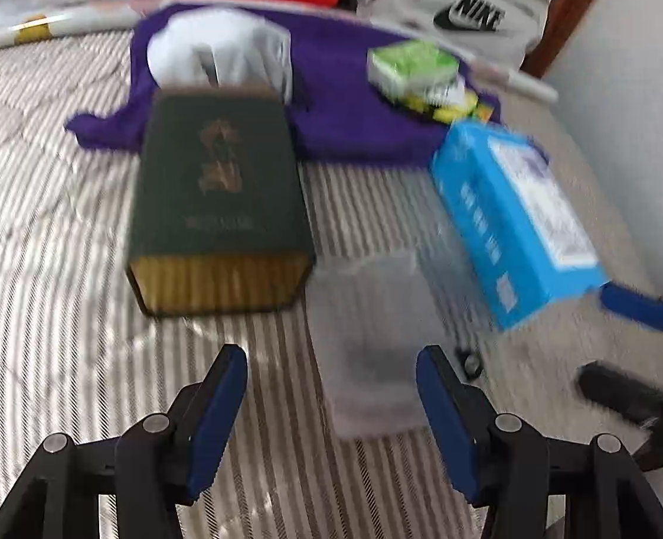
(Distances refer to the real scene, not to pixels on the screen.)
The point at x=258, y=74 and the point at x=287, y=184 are 10.6 centimetres apart.
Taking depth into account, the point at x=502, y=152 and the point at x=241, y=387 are 24.6 centimetres apart.
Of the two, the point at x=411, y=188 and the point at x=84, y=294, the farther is the point at x=411, y=188.
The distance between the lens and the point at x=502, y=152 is 24.6 centimetres.
